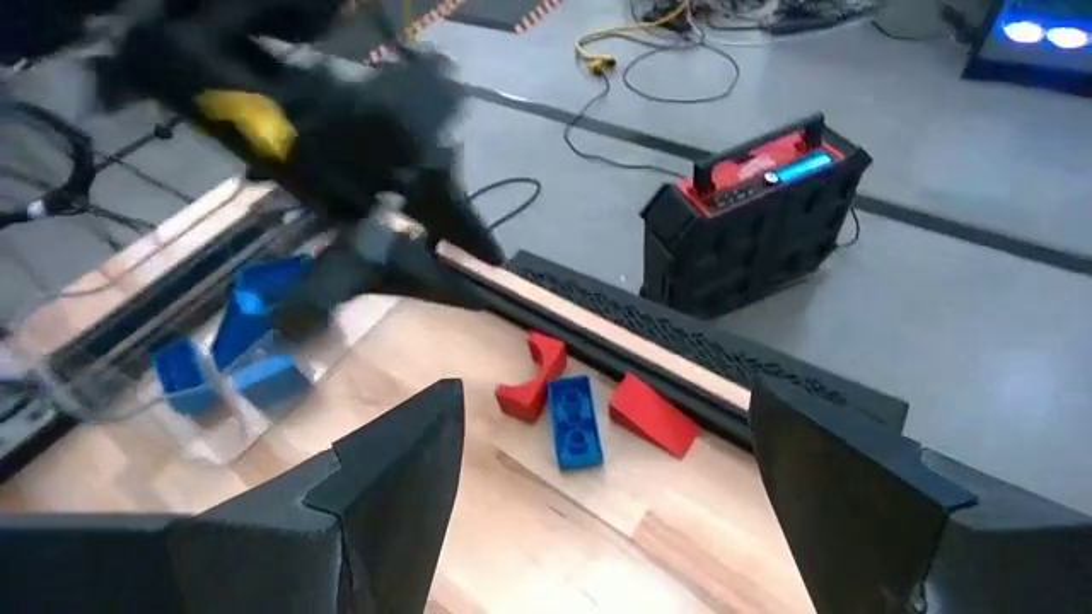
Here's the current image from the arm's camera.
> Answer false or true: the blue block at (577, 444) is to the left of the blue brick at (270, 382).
False.
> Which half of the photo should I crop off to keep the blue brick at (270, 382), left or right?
Right.
